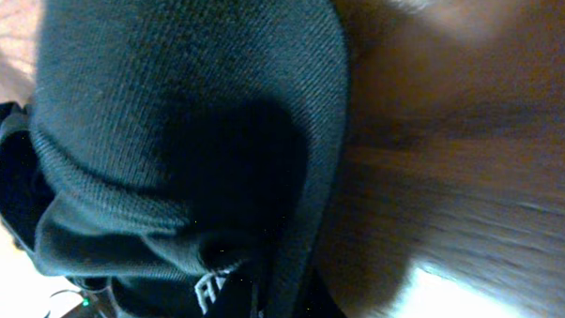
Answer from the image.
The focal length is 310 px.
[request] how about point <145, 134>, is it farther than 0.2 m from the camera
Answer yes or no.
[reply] No
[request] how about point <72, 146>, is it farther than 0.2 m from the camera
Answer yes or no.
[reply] No
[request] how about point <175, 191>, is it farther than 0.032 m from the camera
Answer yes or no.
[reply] Yes
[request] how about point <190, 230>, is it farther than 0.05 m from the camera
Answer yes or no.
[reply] Yes
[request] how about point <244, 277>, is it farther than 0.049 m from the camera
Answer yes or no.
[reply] Yes
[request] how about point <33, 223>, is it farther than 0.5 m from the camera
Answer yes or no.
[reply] No
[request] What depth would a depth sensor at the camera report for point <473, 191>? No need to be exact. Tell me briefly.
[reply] 0.06 m from the camera.
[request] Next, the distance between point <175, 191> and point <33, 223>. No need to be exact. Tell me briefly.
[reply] roughly 0.18 m
